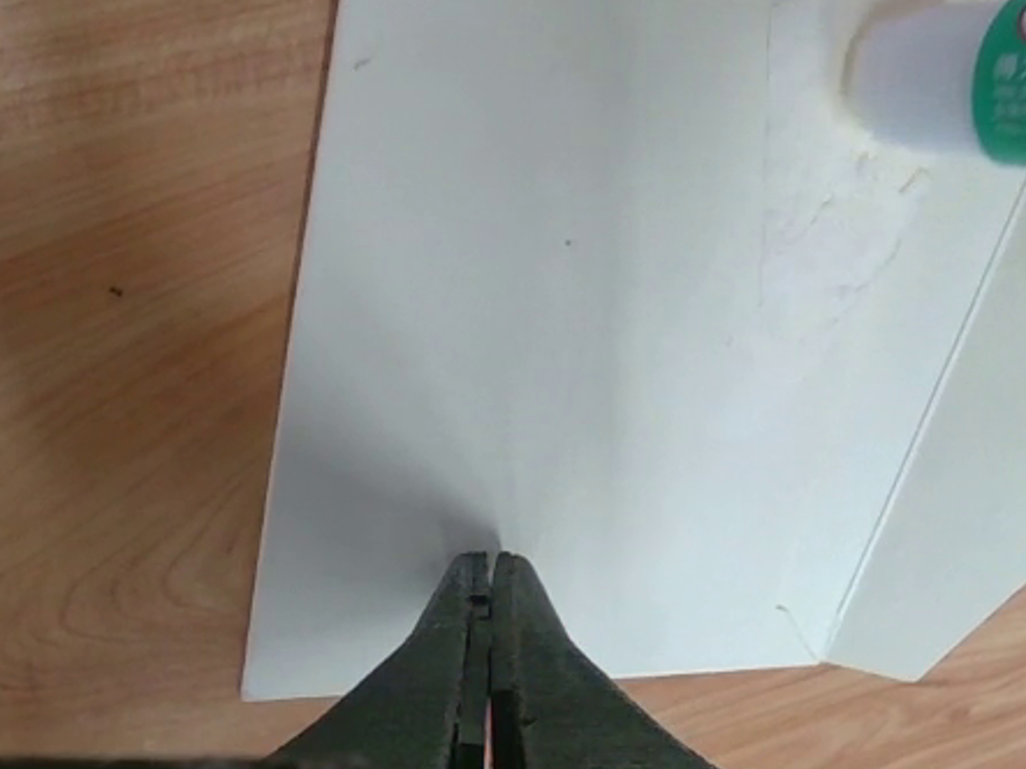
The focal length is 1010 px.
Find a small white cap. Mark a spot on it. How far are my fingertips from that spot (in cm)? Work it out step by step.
Where the fingertips would meet: pixel (488, 570), depth ≈ 14.9 cm
Small white cap: pixel (911, 61), depth ≈ 12.2 cm
Ahead = object depth − fingertip depth = 12.2 − 14.9 = -2.7 cm
Right of the fingertips ≈ 5.2 cm
Down from the fingertips ≈ -6.6 cm
Distance = √(ahead² + right² + down²) = √((-2.7)² + 5.2² + (-6.6)²) = 8.8 cm
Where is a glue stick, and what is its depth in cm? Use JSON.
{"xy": [973, 72], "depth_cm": 11.3}
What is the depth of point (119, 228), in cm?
11.2
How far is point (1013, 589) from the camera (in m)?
0.206
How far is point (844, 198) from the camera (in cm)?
14.4
